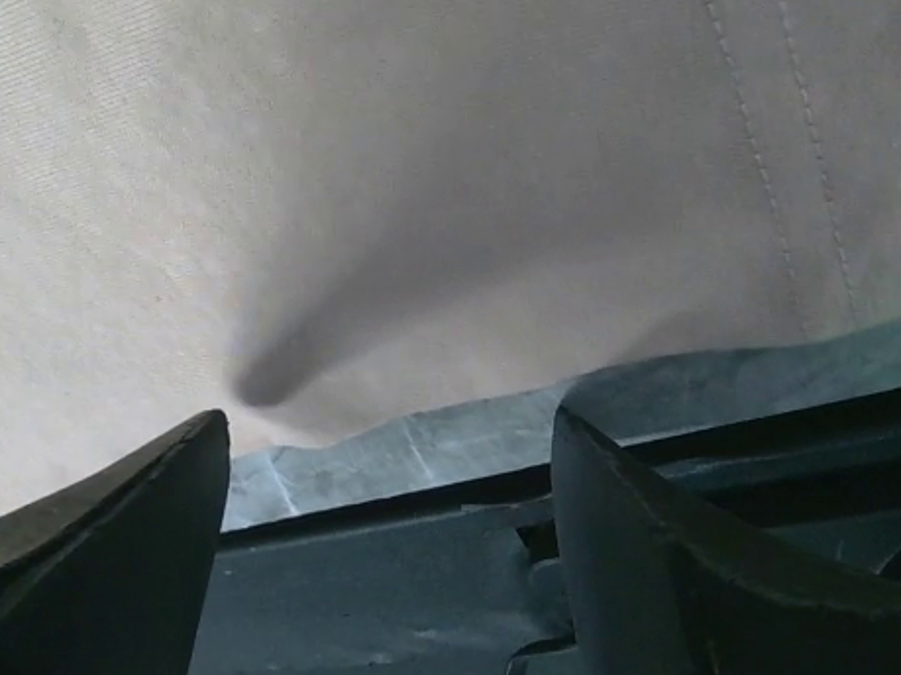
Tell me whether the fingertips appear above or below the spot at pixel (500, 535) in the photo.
Above.

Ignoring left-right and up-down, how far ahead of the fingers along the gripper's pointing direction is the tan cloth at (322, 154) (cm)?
Around 1.2 centimetres.

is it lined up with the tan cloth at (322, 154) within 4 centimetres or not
No.

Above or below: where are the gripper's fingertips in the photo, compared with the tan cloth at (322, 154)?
Below.

